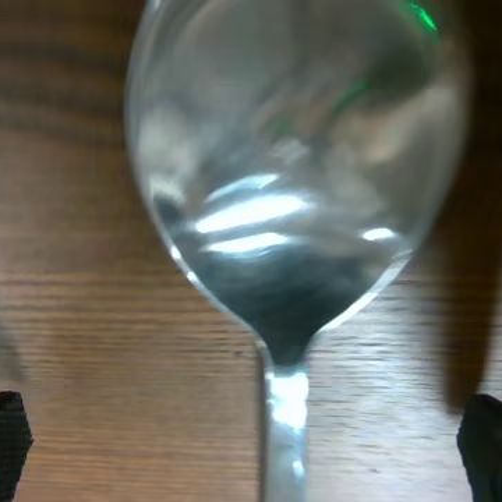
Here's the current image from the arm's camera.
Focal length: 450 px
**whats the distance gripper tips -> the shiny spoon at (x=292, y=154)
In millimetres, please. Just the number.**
56

